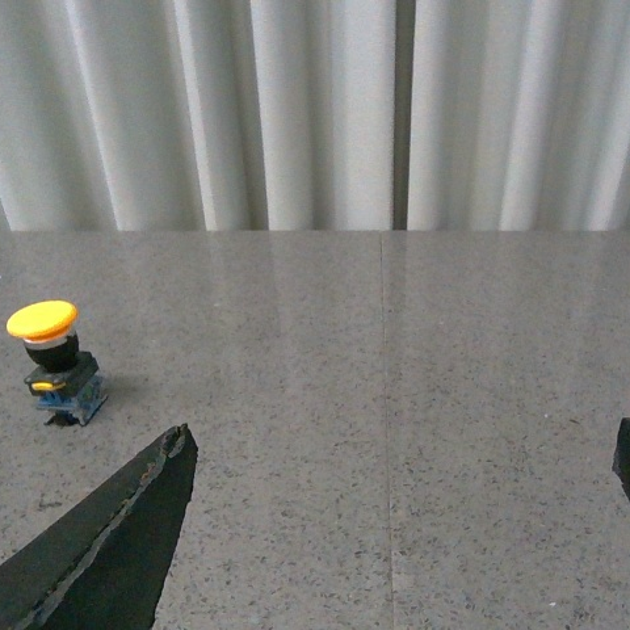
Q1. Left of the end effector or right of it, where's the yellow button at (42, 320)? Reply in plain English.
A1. Left!

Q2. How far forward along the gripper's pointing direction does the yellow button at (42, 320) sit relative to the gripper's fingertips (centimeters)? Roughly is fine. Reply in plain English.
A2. Estimated 20 cm.

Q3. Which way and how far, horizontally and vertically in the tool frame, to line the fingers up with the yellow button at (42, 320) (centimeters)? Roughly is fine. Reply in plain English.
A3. Shift 20 cm left and 9 cm down.

